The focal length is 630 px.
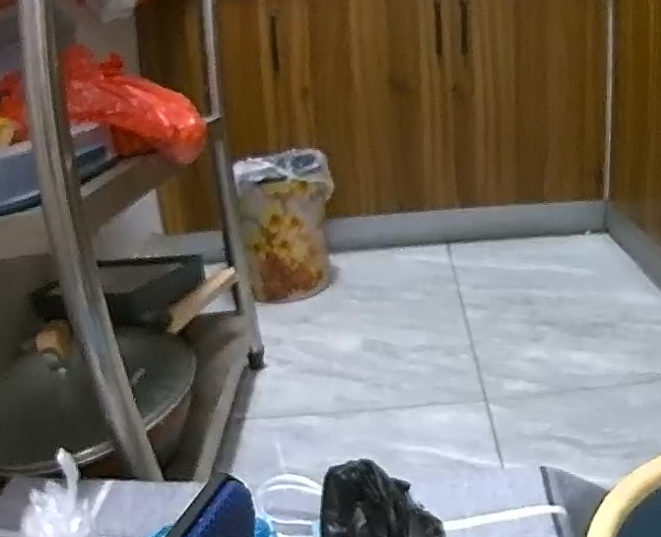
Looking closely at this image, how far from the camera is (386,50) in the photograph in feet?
4.875

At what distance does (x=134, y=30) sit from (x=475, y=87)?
2.976 feet

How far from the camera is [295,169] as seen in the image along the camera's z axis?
4.512 feet

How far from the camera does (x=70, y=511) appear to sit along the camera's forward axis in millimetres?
438

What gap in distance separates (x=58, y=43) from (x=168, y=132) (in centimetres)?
23.8

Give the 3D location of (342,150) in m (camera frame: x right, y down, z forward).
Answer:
(0.024, -0.300, 1.594)

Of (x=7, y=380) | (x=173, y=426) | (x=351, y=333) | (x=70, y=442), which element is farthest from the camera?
(x=351, y=333)

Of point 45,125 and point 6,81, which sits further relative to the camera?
point 6,81

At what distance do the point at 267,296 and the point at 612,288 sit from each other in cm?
78.5

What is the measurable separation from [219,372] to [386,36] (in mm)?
942

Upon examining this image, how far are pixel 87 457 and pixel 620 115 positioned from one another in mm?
1388

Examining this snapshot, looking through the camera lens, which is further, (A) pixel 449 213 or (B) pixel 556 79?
(A) pixel 449 213

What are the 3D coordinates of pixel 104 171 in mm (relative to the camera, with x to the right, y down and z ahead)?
(-245, -102, 631)

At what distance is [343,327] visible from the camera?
1286 millimetres

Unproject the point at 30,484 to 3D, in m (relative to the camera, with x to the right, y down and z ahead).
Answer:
(-0.307, 0.198, 0.539)

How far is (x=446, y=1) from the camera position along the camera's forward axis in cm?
142.6

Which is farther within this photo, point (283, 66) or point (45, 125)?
point (283, 66)

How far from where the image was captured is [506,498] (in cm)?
43.8

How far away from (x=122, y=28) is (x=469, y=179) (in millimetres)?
990

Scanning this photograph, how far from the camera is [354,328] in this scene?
127.8cm

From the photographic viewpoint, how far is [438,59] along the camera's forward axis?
148.0 centimetres

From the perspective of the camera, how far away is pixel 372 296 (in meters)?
1.412

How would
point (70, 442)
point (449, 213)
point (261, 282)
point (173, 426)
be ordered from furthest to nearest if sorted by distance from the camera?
1. point (449, 213)
2. point (261, 282)
3. point (173, 426)
4. point (70, 442)
